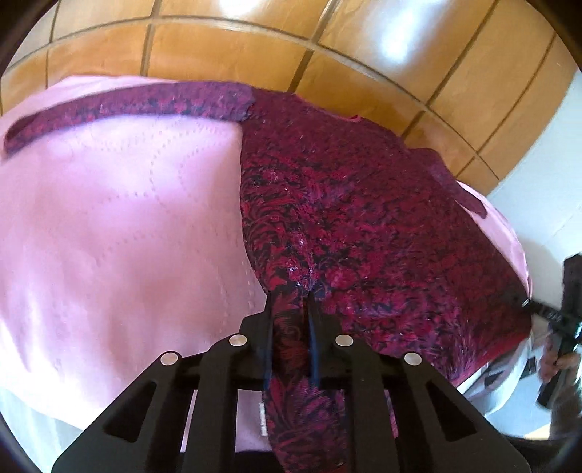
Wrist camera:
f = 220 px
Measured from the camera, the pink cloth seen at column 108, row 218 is 14 centimeters away.
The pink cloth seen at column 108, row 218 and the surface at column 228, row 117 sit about 21 centimeters from each other.
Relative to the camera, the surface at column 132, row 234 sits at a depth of 14 centimeters.
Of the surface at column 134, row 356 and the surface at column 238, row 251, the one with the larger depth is the surface at column 238, row 251.
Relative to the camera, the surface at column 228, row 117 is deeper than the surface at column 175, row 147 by 6 centimeters.
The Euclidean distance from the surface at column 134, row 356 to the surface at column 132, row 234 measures 9 centimeters.
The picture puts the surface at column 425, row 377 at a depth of 5 centimeters.
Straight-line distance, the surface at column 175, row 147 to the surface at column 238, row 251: 14 centimeters.
